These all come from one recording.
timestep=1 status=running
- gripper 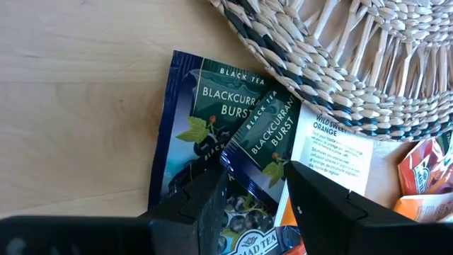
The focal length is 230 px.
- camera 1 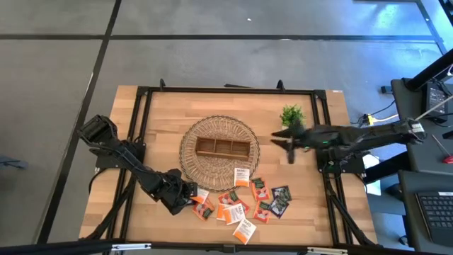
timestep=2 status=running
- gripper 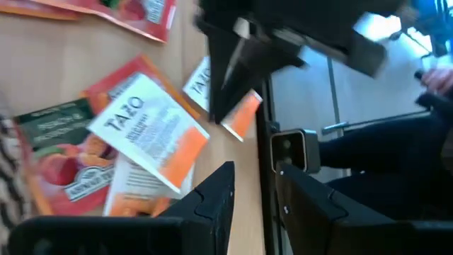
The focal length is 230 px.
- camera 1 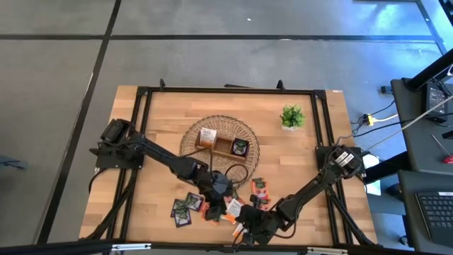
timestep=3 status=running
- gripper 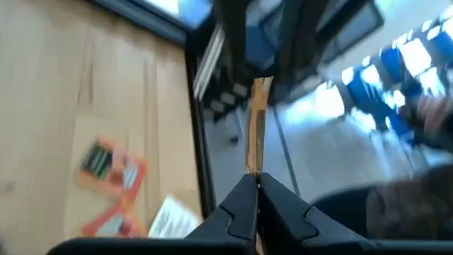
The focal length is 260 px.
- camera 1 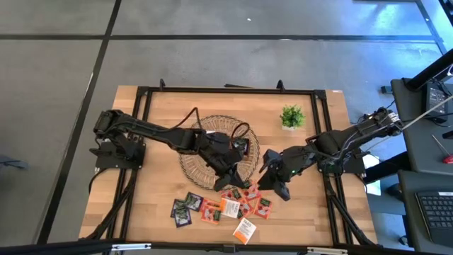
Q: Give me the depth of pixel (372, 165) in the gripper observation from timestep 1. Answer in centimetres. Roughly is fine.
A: 16
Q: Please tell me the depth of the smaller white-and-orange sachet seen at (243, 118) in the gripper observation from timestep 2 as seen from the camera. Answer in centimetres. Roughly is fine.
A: 25
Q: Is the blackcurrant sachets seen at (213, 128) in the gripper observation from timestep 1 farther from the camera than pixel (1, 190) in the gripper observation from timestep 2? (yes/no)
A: no
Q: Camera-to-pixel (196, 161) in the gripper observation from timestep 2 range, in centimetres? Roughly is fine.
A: 22
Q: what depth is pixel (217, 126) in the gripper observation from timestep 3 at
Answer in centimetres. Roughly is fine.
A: 182
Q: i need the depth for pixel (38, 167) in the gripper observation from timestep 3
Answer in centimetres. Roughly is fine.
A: 28
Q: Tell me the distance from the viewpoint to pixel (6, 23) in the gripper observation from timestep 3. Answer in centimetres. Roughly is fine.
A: 33
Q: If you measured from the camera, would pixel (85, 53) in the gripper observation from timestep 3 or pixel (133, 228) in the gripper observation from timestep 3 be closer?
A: pixel (133, 228) in the gripper observation from timestep 3
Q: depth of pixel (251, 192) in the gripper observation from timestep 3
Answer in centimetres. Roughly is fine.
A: 8
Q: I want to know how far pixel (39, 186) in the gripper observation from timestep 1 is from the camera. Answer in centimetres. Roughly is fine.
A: 9
